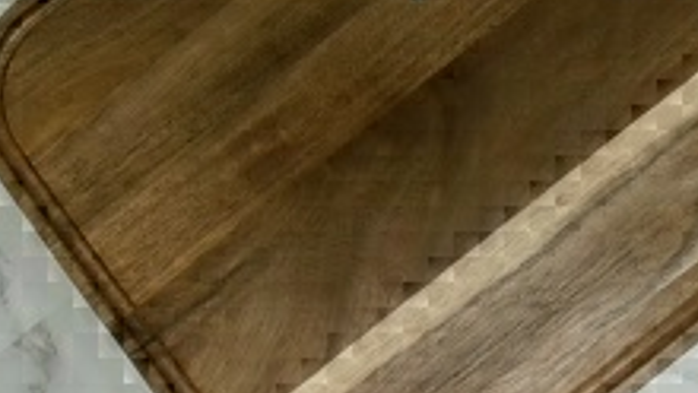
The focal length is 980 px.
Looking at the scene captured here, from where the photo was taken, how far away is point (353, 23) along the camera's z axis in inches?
17.58

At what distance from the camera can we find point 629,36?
43.3cm

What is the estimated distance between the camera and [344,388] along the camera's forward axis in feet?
1.408

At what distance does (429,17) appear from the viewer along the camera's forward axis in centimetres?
44.3

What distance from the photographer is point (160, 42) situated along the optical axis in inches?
17.97

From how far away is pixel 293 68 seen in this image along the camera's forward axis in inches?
17.61

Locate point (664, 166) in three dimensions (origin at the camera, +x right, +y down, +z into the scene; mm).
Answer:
(139, -13, 427)

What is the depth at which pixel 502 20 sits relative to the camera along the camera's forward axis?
439 mm

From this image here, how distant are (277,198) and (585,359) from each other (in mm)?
153

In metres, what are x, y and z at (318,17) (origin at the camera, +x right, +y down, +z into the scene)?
(-0.014, -0.083, 0.449)

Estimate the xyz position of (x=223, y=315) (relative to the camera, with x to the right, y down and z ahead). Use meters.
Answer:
(-0.056, 0.053, 0.438)

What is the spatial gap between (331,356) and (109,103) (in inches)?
6.11

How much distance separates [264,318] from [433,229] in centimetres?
8.4

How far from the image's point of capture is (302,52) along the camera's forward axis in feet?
1.469

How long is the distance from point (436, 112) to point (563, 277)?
92 millimetres

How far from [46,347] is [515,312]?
8.46 inches

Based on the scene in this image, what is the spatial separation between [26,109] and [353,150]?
0.507 ft

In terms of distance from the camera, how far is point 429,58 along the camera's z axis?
0.441m
